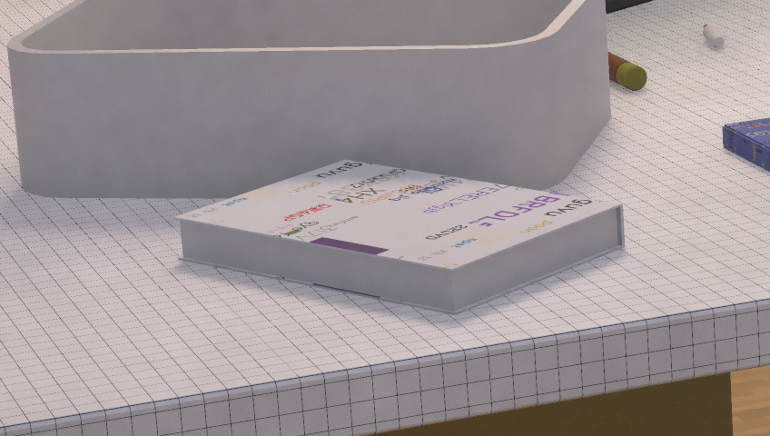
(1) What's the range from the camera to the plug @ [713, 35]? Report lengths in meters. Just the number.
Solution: 1.76
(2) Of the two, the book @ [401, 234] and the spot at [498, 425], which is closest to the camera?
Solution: book @ [401, 234]
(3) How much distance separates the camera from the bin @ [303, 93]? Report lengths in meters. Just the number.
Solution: 1.49
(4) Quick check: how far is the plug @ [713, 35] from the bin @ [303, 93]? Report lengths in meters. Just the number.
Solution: 0.36
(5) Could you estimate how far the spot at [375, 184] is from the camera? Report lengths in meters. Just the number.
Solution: 1.44
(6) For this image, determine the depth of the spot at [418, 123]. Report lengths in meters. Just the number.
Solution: 1.48
